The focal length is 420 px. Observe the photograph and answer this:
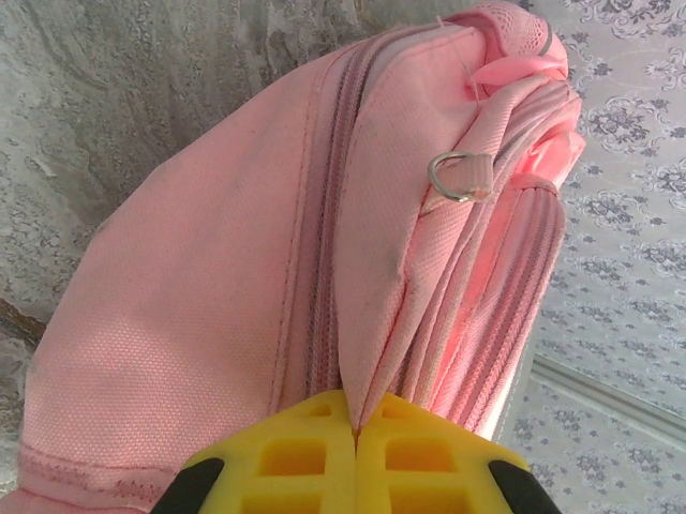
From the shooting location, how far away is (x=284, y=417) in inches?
3.06

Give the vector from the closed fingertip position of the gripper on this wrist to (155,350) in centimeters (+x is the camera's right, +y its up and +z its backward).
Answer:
(-4.6, 1.2, -0.7)

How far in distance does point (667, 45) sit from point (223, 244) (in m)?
0.376

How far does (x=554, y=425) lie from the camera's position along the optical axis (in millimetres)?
792

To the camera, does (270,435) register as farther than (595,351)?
No

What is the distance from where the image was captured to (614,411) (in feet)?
2.499

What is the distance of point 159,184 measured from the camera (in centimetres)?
11.8

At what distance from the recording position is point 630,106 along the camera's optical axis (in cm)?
36.0

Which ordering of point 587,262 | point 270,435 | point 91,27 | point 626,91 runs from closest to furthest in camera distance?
point 270,435
point 91,27
point 626,91
point 587,262

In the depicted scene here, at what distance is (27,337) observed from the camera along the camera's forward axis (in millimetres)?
175

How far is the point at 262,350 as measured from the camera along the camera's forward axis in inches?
4.04

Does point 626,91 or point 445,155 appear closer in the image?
point 445,155

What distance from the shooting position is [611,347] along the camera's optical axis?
2.176 ft

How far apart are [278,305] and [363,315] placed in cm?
2.8

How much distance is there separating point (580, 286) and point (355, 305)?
0.605m

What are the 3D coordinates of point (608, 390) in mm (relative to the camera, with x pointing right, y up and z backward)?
(493, -245, -767)

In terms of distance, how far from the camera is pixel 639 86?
34.4 cm

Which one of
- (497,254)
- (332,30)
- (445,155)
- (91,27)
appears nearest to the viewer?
(445,155)

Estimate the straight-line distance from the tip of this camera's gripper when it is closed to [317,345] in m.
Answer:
0.016

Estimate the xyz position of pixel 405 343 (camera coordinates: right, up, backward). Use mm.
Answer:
(13, -17, -83)

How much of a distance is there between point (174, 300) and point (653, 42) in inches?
15.37

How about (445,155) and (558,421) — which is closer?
(445,155)

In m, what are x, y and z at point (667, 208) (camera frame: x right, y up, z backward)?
(0.324, 0.049, -0.413)

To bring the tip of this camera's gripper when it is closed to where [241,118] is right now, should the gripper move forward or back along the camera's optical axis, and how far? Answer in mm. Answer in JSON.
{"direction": "forward", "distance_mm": 33}

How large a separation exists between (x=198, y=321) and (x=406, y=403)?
0.054 meters

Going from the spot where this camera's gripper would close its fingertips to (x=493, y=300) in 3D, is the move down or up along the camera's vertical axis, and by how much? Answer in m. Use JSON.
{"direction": "up", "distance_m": 0.023}

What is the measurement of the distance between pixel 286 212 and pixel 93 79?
11.6 cm
